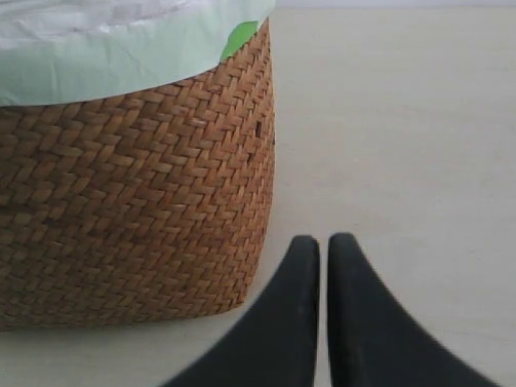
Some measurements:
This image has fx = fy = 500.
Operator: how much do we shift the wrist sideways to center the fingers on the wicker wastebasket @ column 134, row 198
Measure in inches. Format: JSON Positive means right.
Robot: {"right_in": -3.3}
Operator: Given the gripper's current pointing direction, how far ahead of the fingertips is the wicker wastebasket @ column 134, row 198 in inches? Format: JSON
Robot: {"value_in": 4.1}
